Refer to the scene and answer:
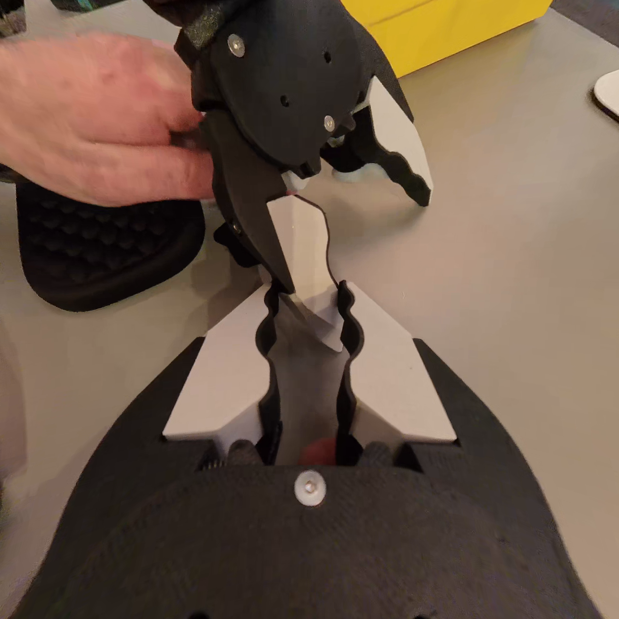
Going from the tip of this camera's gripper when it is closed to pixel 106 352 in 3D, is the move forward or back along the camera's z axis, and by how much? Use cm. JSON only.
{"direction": "forward", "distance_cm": 1.9}

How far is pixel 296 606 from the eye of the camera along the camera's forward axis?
0.037 meters

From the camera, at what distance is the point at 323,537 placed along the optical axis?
4.3 cm

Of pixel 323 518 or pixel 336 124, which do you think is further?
pixel 336 124

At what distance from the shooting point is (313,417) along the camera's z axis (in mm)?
149

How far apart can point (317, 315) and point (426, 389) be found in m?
0.066

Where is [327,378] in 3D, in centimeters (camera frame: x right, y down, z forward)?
(1.1, 4.2, 15.6)

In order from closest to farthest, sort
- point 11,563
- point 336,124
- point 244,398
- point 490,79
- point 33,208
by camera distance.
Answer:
point 244,398
point 336,124
point 11,563
point 33,208
point 490,79

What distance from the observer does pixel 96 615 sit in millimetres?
36

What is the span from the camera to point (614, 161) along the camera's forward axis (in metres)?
0.198

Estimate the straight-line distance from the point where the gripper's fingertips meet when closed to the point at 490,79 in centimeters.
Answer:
27.4

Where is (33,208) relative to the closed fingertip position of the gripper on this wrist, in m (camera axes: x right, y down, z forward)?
(-0.210, -0.061, 0.044)

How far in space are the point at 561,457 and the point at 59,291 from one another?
1.018ft

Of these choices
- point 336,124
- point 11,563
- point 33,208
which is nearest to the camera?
point 336,124

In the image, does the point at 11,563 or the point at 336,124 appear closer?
the point at 336,124

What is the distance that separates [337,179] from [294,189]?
10.2 centimetres

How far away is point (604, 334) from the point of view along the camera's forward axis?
154 millimetres

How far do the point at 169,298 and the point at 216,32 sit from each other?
0.478 feet

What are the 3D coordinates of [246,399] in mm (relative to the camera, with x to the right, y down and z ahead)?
(-17, 24, 71)

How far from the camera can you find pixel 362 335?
9.4 cm

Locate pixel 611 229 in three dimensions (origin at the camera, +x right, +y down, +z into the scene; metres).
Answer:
(0.207, -0.055, 0.178)

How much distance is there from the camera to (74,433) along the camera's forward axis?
154 mm

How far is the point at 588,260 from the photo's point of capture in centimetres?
17.1

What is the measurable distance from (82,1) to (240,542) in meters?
0.738

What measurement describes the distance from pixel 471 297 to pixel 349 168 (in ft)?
0.395

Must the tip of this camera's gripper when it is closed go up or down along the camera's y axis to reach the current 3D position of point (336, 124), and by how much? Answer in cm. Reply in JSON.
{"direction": "up", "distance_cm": 6.5}

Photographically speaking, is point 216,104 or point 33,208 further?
point 33,208
